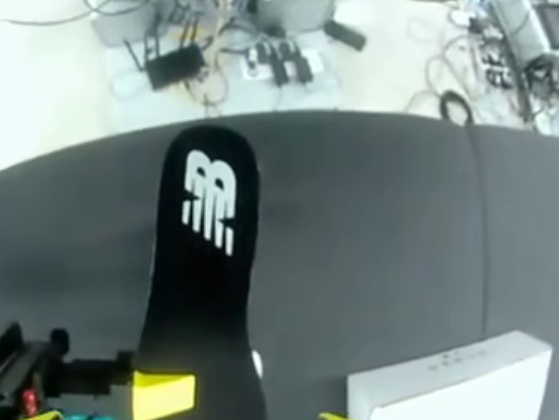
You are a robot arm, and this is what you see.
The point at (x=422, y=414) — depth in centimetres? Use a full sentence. Judging by eye, the point at (x=422, y=414) is 40.7 cm from the camera.
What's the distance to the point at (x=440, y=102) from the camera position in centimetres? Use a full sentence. In this image, the depth of the point at (x=440, y=102) is roughly 138.6 cm.
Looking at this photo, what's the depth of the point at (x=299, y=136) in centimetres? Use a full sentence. The distance from the camera to the point at (x=299, y=136) comes out to 49.8 cm.
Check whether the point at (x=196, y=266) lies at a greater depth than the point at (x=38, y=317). No
